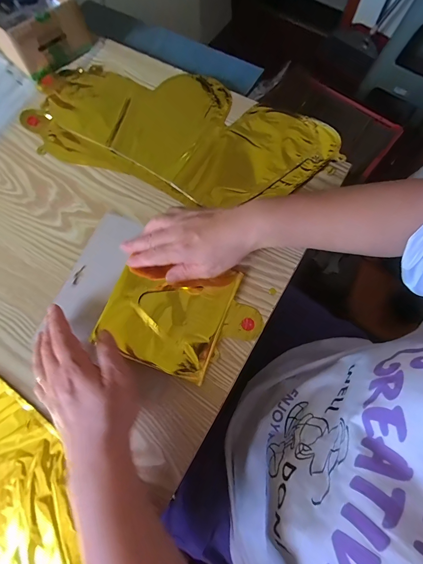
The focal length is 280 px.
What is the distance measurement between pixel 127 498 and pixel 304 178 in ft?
1.36

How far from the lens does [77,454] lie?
224mm

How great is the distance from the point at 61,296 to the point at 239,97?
40.9cm

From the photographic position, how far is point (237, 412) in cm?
43.1

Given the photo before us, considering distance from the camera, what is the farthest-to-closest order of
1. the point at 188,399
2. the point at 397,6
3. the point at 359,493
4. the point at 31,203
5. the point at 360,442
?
the point at 397,6 > the point at 31,203 > the point at 188,399 > the point at 360,442 > the point at 359,493

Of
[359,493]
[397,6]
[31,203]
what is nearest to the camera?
[359,493]

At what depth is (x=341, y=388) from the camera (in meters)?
0.31

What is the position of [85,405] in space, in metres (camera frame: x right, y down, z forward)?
(-0.107, 0.105, 0.236)

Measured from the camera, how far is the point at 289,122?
427mm

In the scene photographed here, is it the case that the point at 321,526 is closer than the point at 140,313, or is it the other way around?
the point at 321,526

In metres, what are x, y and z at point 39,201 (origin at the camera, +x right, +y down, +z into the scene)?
(-0.243, -0.114, 0.393)

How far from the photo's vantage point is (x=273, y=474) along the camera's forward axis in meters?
0.29

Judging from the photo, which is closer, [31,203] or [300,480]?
[300,480]

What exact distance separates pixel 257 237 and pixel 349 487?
0.22 metres

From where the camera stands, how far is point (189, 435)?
29.2 cm

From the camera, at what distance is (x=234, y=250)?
29.8cm

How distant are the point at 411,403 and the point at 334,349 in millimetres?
236

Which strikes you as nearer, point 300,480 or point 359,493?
point 359,493

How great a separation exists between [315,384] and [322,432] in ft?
0.26

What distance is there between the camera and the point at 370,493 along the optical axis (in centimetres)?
17.3

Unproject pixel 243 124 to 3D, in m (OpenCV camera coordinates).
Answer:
(0.050, -0.243, 0.428)

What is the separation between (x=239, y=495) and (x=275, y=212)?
1.223ft

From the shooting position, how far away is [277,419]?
35.1cm
